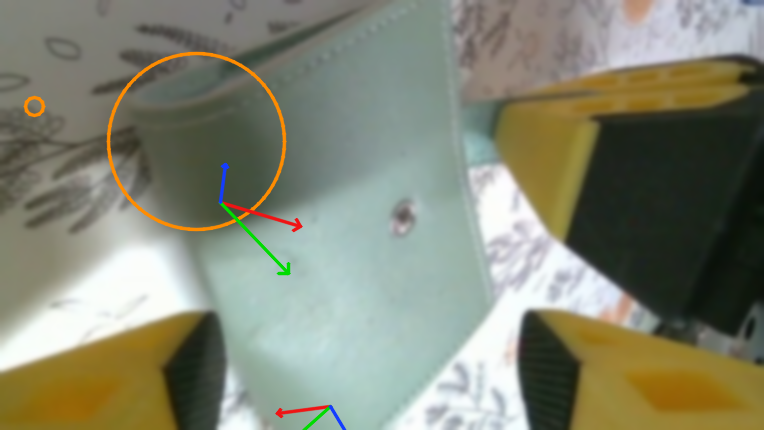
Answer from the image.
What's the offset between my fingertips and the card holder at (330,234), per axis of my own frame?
left: 0.8 centimeters, then up: 0.3 centimeters, then forward: 2.5 centimeters
